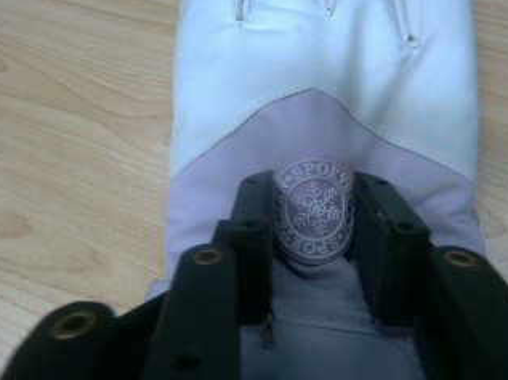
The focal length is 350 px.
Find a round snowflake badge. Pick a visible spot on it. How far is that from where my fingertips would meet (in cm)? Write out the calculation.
Where the fingertips would meet: pixel (305, 207), depth ≈ 11.2 cm
Round snowflake badge: pixel (313, 215), depth ≈ 9.4 cm
Ahead = object depth − fingertip depth = 9.4 − 11.2 = -1.8 cm
Right of the fingertips ≈ 0.1 cm
Down from the fingertips ≈ 0.1 cm
Straight-line distance = √(ahead² + right² + down²) = √((-1.8)² + 0.1² + 0.1²) = 1.8 cm
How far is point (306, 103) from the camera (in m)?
0.10
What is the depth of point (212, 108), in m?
0.10
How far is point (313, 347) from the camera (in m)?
0.08
